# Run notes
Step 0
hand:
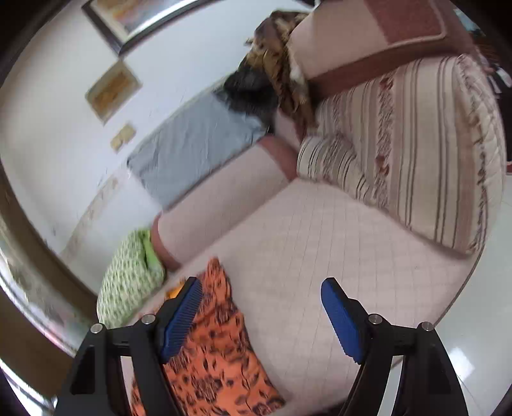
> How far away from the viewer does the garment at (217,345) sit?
14.7 in
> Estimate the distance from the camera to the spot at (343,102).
18.6 in
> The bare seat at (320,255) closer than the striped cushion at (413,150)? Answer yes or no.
no
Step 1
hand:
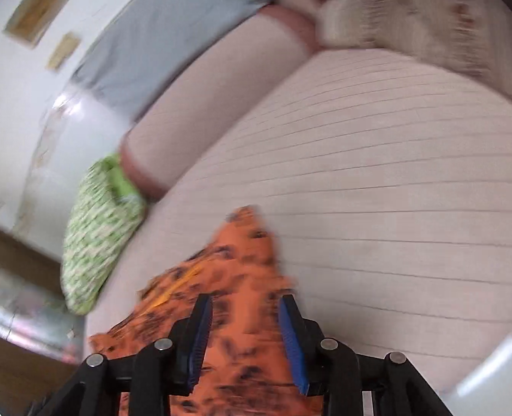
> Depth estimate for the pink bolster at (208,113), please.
24.2 in
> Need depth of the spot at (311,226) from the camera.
10.7 in
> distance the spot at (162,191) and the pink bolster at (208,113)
11.1 in
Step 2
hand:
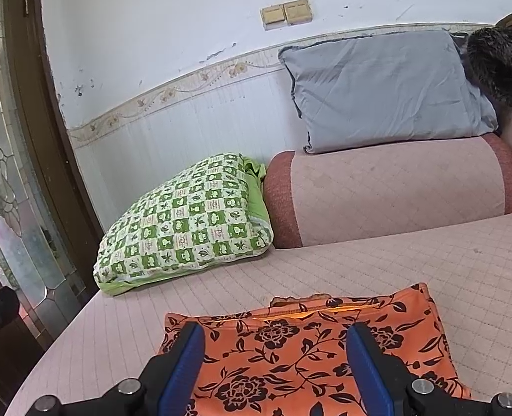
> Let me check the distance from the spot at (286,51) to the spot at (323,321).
32.7 in
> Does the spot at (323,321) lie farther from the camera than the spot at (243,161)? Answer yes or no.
no
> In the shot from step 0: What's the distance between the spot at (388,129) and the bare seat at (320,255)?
13.6 in
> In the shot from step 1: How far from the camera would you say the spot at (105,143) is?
32.7 in
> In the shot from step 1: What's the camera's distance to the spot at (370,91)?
13.1 in
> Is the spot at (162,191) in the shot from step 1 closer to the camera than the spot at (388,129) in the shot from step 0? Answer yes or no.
no
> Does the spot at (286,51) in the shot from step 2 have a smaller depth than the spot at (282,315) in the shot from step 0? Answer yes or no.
no
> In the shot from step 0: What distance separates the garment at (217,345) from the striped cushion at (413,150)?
23.1 in
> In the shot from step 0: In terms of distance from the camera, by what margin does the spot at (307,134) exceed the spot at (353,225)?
11.3 in
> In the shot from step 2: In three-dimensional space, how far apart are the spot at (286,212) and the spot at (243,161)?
9.9 in
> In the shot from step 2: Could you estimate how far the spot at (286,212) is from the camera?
32.7 in
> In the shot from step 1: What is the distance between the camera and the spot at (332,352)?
2.6 in
